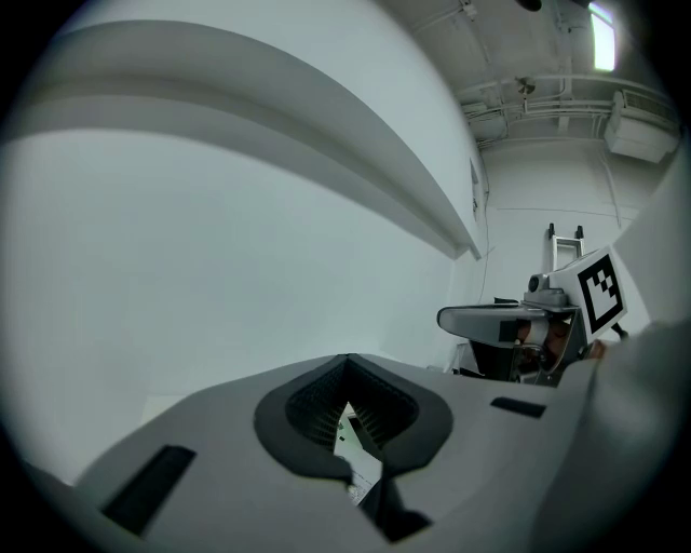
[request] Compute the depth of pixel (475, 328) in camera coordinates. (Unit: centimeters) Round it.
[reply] 11 centimeters
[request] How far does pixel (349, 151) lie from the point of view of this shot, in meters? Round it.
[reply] 0.46 meters
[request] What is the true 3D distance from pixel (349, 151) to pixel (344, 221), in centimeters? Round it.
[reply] 25 centimeters
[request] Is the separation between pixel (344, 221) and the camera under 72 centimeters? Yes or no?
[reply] yes
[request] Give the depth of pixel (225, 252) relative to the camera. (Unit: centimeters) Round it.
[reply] 30 centimeters
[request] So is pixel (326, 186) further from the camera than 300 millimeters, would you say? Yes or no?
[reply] yes
